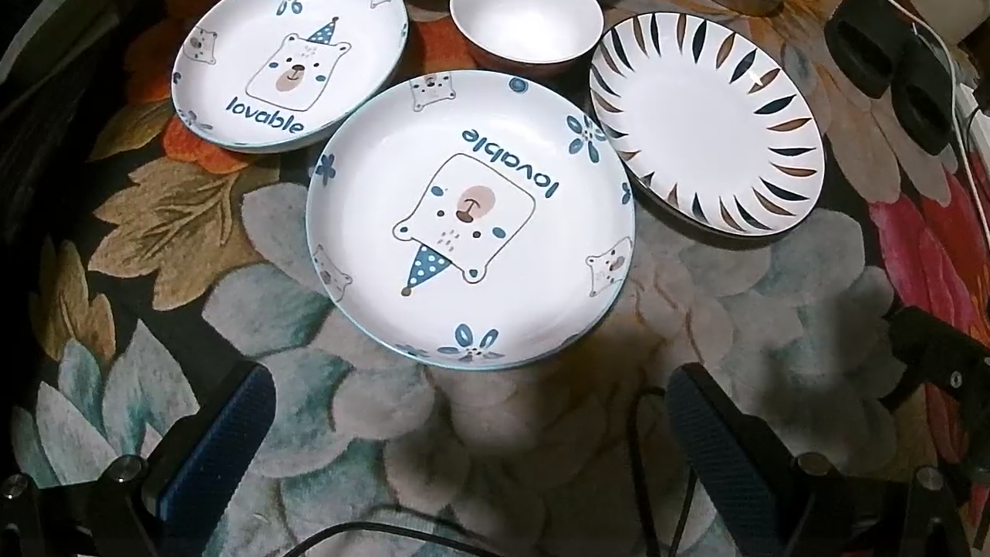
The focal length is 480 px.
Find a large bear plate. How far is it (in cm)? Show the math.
Pixel: (468, 219)
Opposite edges: (306, 220), (633, 220)
Apparent size = 633 - 306 = 327 px
Actual size ≈ 18.4 cm
Depth = focal length · actual size / apparent size = 480 · 18.4 / 327 = 27.0 cm
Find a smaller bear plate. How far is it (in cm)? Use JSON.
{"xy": [291, 58], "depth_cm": 33.3}
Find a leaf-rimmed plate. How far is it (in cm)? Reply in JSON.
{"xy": [706, 123], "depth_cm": 33.0}
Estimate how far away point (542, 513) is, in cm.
22.9
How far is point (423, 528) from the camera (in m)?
0.224
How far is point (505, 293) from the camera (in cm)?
26.9
